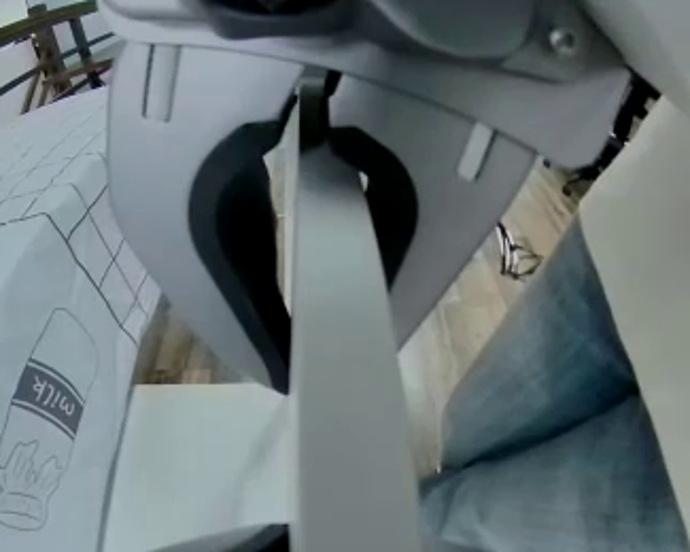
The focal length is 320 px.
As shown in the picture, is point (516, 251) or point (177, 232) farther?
point (516, 251)

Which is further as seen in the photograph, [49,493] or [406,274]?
[49,493]

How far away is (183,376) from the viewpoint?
865mm

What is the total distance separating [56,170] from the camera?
280 millimetres

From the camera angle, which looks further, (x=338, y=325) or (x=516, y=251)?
(x=516, y=251)

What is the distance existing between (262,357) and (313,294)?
0.114 ft

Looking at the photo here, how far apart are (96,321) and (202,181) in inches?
12.49

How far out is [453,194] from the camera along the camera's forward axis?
7.5cm

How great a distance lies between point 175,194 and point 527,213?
6.392ft

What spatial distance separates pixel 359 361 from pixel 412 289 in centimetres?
3.1

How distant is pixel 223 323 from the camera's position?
3.50 inches

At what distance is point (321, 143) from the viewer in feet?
0.390

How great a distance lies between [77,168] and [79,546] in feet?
1.262

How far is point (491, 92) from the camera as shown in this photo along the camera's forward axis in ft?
0.197

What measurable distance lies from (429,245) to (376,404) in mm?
42

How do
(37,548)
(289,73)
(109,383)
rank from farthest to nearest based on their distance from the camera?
(109,383)
(37,548)
(289,73)

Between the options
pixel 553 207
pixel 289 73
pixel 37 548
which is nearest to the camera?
pixel 289 73

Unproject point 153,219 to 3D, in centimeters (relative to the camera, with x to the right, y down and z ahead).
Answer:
(-4.4, -1.5, 7.0)

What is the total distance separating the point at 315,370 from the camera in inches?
2.56

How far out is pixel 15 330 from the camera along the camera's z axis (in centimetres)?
17.1

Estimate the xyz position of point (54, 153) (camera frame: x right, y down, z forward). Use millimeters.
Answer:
(-349, -178, 314)

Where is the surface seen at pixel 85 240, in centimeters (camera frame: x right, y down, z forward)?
(-25.9, -5.1, 27.4)

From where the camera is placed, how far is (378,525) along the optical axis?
4.3 cm
